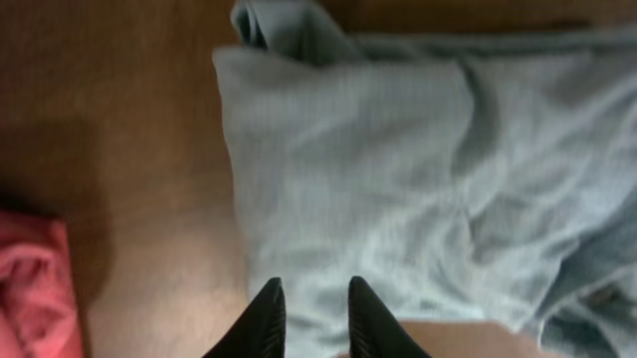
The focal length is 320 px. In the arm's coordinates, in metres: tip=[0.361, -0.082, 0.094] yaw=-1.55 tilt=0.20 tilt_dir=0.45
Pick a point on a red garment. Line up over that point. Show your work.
Red garment: pixel (38, 308)
Where the gripper would land: (332, 188)
Gap right in the picture ≈ -0.178 m
Gap up in the picture ≈ -0.073 m
Picture right, in the arm's axes = (cos(yaw), sin(yaw)) = (cos(-1.55), sin(-1.55)) = (0.021, -1.000)
Picture up, in the arm's axes = (-sin(yaw), cos(yaw)) = (1.000, 0.021)
Move = gap right × picture right + gap up × picture up = -0.178 × (0.021, -1.000) + (-0.073) × (1.000, 0.021) = (-0.077, 0.176) m
Goal = tip + move = (0.361, -0.082) + (-0.077, 0.176) = (0.284, 0.094) m
Distance to move = √((-0.077)² + 0.176²) = 0.192 m
Lined up before moving (within 0.02 m)? 0.192 ≥ 0.02, so no
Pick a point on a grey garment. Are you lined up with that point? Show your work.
Grey garment: pixel (490, 225)
Where the gripper would land: (332, 188)
Gap right in the picture ≈ 0.074 m
Gap up in the picture ≈ -0.001 m
Picture right, in the arm's axes = (cos(yaw), sin(yaw)) = (cos(-1.55), sin(-1.55)) = (0.021, -1.000)
Picture up, in the arm's axes = (-sin(yaw), cos(yaw)) = (1.000, 0.021)
Move = gap right × picture right + gap up × picture up = 0.074 × (0.021, -1.000) + (-0.001) × (1.000, 0.021) = (0.001, -0.074) m
Goal = tip + move = (0.361, -0.082) + (0.001, -0.074) = (0.362, -0.156) m
Distance to move = √(0.001² + (-0.074)²) = 0.074 m
Lined up (within 0.02 m)? 0.074 ≥ 0.02, so no
